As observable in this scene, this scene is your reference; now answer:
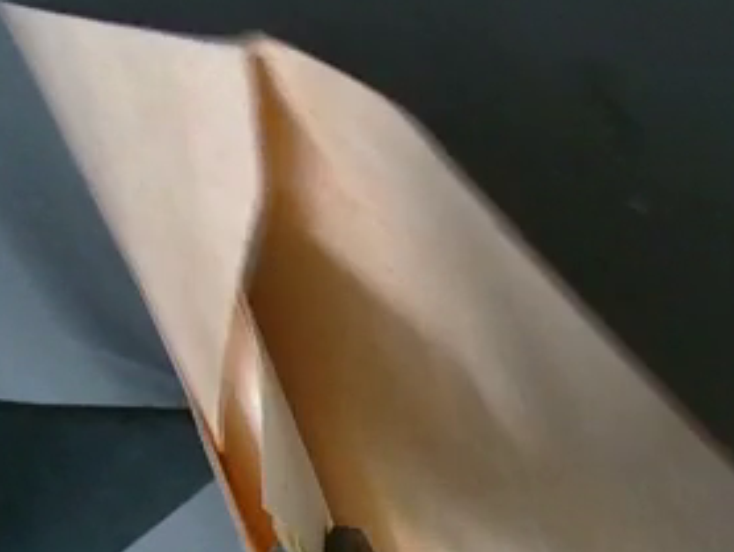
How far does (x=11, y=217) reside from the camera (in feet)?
0.76

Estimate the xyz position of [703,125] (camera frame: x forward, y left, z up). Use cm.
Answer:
(10.4, -3.3, 1.4)

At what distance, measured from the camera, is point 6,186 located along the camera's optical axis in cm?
22.4

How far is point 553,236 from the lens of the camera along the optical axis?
0.12 m

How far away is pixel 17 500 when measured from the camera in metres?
0.21

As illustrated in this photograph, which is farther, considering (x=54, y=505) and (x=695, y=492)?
(x=54, y=505)

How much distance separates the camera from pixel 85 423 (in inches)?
8.37

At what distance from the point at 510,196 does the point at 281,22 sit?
0.04 m

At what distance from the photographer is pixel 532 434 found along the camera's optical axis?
111 mm

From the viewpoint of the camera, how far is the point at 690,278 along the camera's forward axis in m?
0.12

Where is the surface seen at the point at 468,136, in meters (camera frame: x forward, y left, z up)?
(0.125, -0.012, 0.016)

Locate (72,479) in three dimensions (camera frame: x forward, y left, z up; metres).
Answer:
(0.215, 0.062, -0.043)

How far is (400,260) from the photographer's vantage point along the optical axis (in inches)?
4.38

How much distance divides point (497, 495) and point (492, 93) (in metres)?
0.04

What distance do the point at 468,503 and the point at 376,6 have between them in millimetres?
58

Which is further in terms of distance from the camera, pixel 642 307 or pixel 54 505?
pixel 54 505

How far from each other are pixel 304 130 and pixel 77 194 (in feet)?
0.34

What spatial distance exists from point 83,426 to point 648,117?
145mm

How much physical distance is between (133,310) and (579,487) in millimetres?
129

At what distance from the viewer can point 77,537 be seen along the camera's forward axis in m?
0.22
